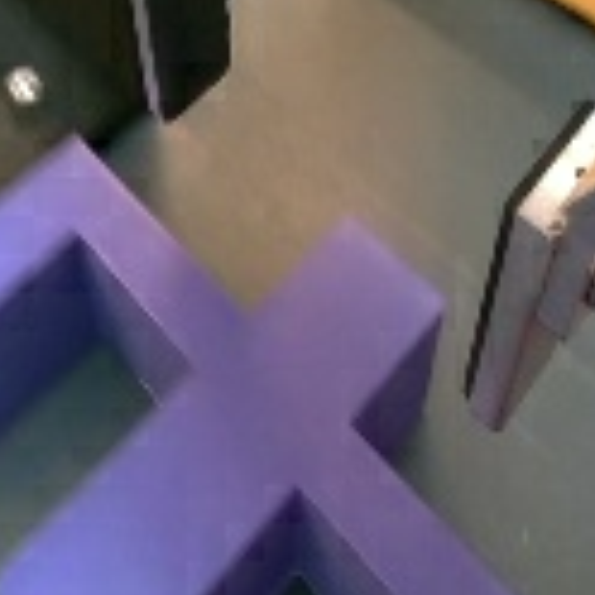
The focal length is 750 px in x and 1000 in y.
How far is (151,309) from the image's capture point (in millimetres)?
167

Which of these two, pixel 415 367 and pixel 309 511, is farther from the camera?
pixel 415 367

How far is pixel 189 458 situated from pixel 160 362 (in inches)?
1.19

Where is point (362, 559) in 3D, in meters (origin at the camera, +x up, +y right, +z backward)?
(-0.037, 0.012, -0.139)

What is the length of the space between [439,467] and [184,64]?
3.75 inches

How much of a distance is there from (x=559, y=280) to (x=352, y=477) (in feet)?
0.169

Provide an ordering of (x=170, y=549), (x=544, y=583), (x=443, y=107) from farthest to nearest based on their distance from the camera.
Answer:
1. (x=443, y=107)
2. (x=544, y=583)
3. (x=170, y=549)

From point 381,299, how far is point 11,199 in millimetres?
92

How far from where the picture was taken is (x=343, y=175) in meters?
0.230

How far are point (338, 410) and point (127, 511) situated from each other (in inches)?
1.78

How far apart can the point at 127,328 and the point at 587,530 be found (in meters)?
0.116

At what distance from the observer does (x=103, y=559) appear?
138 mm

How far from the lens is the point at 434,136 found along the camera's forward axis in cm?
23.9

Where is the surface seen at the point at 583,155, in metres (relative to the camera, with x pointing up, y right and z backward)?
(0.016, 0.042, -0.113)

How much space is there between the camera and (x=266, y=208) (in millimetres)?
224

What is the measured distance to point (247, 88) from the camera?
0.250 meters

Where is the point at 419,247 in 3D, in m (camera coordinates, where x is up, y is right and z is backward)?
(0.011, 0.035, -0.216)

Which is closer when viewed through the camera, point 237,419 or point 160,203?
point 237,419

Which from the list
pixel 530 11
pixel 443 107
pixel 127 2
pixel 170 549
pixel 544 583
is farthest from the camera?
pixel 530 11

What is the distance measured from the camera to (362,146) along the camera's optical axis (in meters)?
0.236

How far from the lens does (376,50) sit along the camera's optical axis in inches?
10.18

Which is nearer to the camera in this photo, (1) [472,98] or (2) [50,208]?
(2) [50,208]

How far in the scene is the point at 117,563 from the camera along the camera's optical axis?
0.138 m
